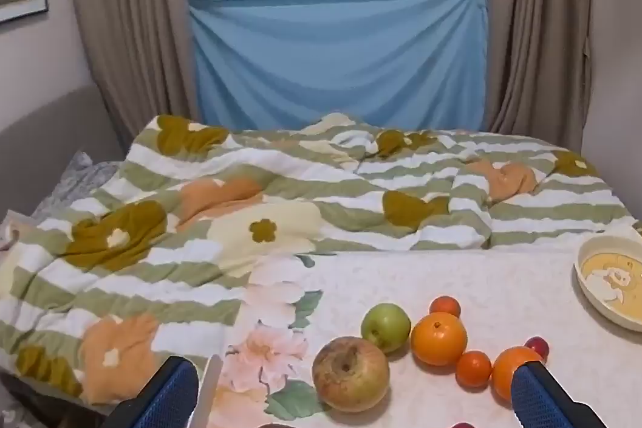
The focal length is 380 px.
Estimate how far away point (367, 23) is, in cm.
137.4
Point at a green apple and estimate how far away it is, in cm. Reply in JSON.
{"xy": [387, 324], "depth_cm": 37.9}
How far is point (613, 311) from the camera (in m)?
0.376
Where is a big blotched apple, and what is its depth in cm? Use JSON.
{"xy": [350, 369], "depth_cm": 32.1}
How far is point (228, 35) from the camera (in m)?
1.374
